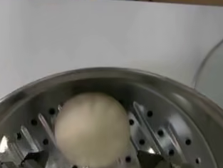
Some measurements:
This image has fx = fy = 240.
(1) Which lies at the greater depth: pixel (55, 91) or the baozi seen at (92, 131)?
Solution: pixel (55, 91)
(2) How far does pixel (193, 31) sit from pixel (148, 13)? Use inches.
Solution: 3.3 inches
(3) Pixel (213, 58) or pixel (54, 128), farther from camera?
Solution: pixel (213, 58)
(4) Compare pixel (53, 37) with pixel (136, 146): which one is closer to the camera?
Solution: pixel (136, 146)
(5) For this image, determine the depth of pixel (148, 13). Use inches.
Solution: 16.7 inches
